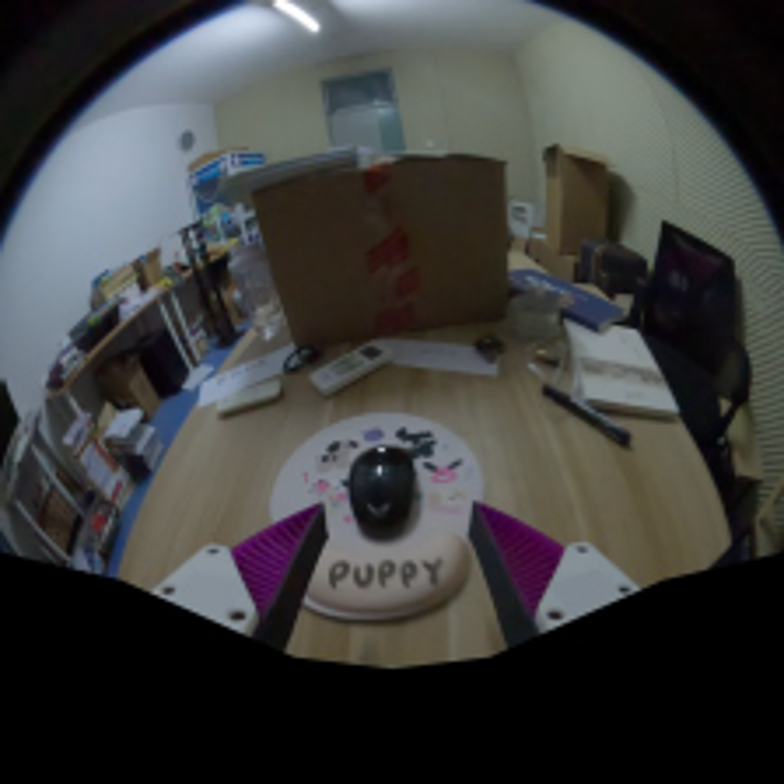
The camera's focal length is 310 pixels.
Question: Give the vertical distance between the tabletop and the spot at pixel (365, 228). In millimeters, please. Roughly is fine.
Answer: Its height is 205 millimetres.

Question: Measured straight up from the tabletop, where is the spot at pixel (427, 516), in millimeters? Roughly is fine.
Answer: It's 0 millimetres up.

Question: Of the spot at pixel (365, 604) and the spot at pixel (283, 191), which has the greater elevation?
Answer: It's the spot at pixel (283, 191).

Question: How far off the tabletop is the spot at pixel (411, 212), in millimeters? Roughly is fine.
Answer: It's 220 millimetres up.

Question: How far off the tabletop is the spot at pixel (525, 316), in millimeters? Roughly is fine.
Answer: It's 39 millimetres up.

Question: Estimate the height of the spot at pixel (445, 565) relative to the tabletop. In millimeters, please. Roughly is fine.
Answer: It's 23 millimetres up.

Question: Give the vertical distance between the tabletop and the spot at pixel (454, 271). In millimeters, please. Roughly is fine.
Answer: It's 110 millimetres up.

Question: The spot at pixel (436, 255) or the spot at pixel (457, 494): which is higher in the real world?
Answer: It's the spot at pixel (436, 255).

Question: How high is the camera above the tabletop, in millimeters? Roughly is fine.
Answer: It's 275 millimetres up.

